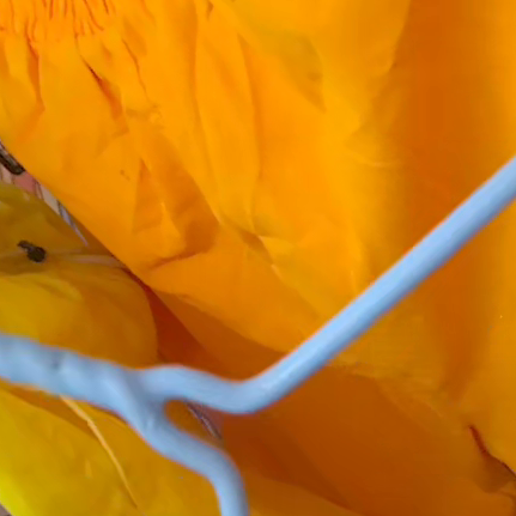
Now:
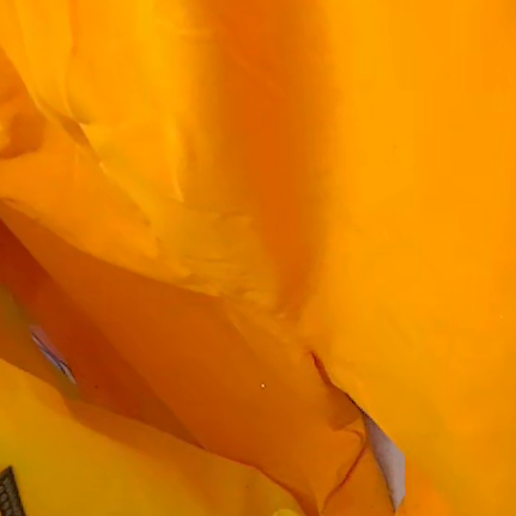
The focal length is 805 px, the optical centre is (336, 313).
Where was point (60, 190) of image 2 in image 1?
[229, 287]
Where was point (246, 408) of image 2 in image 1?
[395, 472]
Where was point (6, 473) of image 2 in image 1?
out of view
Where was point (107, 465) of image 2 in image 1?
out of view
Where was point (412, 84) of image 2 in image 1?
out of view
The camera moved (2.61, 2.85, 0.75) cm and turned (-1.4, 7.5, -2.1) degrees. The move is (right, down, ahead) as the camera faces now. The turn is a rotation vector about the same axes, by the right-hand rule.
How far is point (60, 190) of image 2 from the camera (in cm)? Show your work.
Match in image 1: (229, 287)
Lens distortion: small, but non-square pixels can throw off triangulation
Estimated depth ~ 37.7 cm
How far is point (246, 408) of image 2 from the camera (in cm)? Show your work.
Match in image 1: (395, 472)
Lens distortion: small, but non-square pixels can throw off triangulation
Estimated depth ~ 55.4 cm
